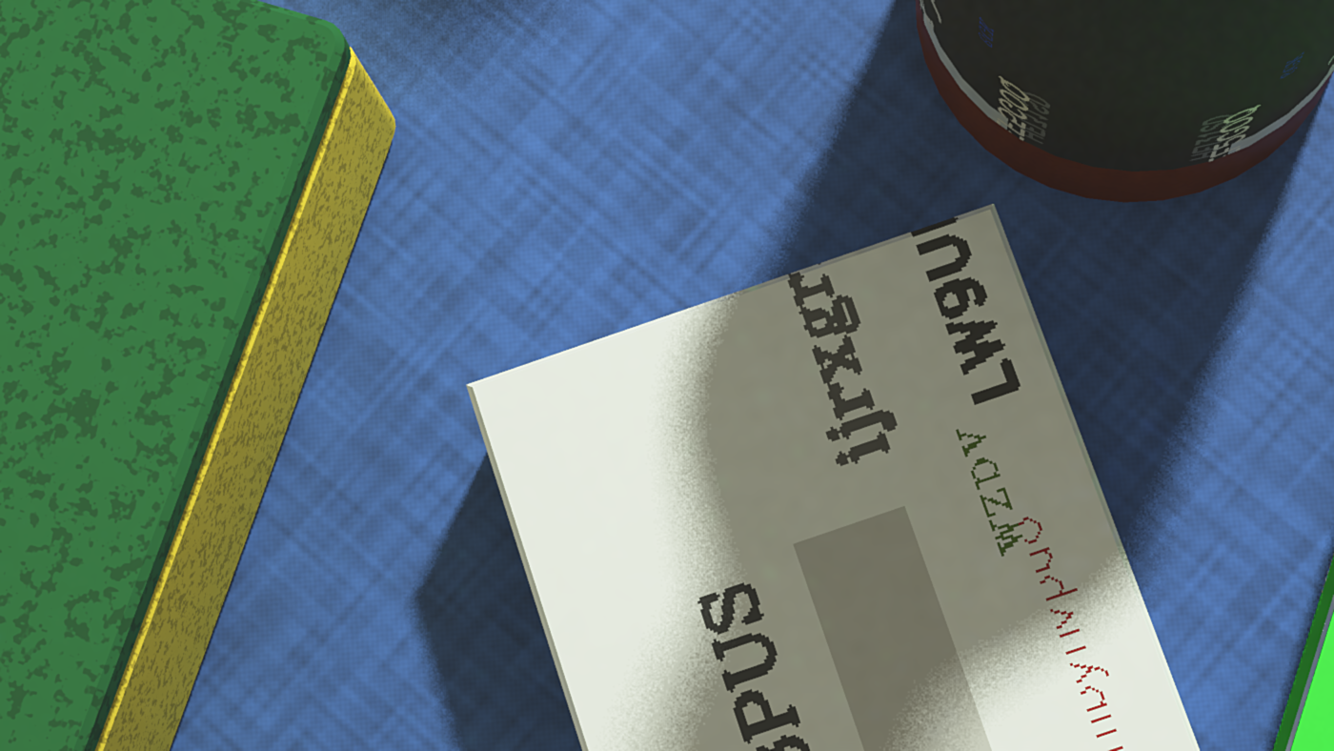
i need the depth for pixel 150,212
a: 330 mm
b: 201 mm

a

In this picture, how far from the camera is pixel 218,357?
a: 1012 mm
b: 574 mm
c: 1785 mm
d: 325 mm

d

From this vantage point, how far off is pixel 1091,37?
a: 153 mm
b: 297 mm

b

